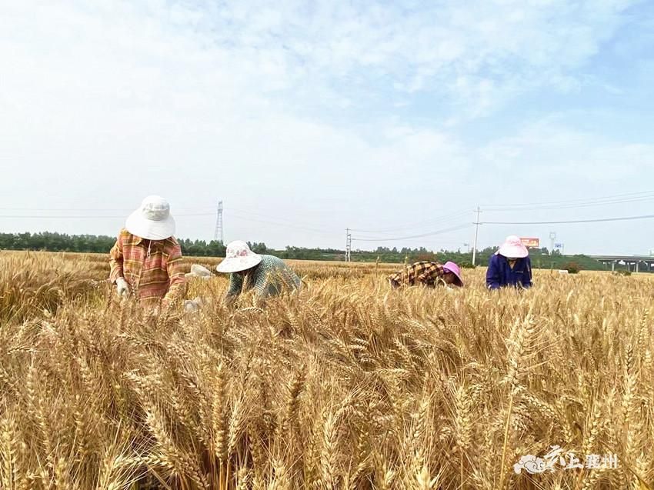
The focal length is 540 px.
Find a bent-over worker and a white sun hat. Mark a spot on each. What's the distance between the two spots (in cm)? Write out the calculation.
Bent-over worker: at (255, 273), depth ≈ 415.0 cm
White sun hat: at (151, 219), depth ≈ 393.5 cm
Difference in the image plane ≈ 82.6 cm
Depth difference = 415.0 - 393.5 = 21.5 cm
Straight-line distance = √(difference in the image plane² + depth difference²) = √(82.6² + 21.5²) = 85.4 cm
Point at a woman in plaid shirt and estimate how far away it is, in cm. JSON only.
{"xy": [148, 256], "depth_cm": 400.5}
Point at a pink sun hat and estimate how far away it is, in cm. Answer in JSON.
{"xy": [238, 258], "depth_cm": 407.3}
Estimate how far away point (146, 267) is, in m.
3.99
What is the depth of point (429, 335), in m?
2.30
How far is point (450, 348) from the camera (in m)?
2.27
